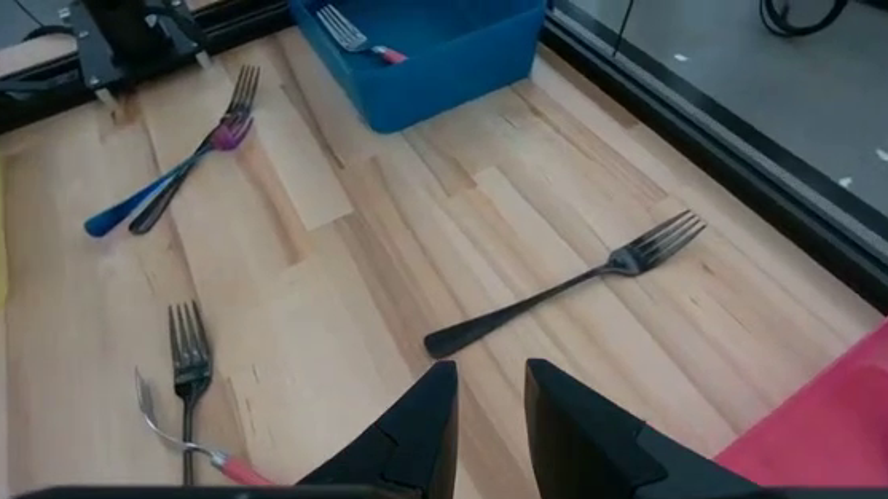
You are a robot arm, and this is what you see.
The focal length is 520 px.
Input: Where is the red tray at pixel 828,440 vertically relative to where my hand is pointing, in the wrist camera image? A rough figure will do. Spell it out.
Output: One hundred twenty millimetres down.
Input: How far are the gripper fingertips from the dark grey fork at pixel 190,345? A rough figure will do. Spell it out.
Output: Three hundred ten millimetres.
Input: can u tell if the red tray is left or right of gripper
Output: Right.
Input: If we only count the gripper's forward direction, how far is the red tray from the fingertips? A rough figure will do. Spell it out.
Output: One hundred thirty-nine millimetres.
